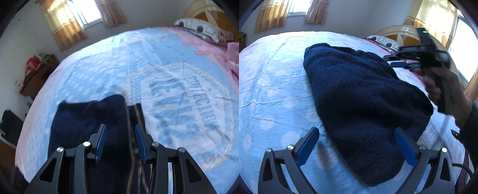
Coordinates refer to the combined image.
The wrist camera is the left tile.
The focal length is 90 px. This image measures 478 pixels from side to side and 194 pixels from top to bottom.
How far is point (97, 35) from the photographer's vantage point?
4.740 feet

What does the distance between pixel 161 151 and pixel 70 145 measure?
14.8 centimetres

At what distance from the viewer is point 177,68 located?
0.793ft

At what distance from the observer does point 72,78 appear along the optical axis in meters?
0.45

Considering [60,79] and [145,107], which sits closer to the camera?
[145,107]

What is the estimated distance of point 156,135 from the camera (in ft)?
0.54

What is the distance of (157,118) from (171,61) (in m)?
0.23

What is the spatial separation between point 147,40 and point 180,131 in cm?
54.5

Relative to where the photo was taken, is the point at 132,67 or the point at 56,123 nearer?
the point at 56,123

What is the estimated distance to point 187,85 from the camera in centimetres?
19.6

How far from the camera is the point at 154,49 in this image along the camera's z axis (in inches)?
13.77

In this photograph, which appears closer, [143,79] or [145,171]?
[145,171]

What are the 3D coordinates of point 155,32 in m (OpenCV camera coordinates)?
(0.288, -0.580, 0.551)

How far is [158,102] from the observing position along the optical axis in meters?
0.20

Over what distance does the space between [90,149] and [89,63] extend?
20.49 inches

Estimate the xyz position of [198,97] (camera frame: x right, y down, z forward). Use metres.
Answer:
(0.194, -0.013, 0.164)

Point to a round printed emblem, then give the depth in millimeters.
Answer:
(186, 95), 181 millimeters

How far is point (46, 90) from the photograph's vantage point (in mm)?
539
